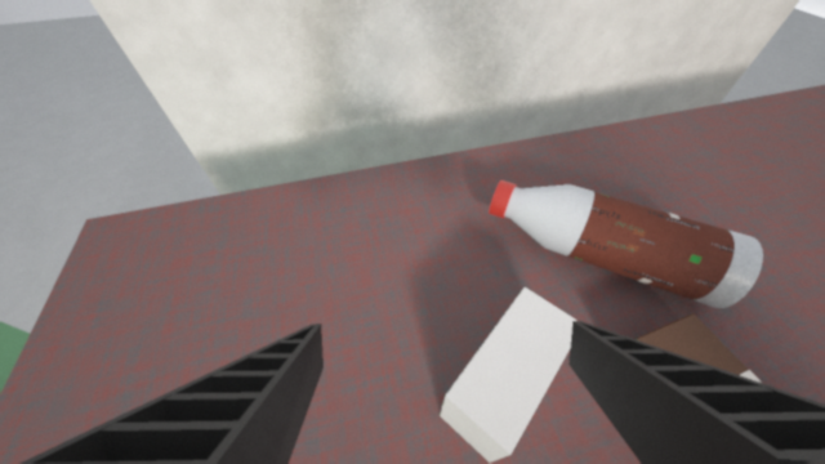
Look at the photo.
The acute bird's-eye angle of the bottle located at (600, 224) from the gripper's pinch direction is 27°.
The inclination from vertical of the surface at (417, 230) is 90°.
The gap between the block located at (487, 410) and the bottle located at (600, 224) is 2.6in.
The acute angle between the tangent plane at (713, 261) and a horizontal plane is 39°.
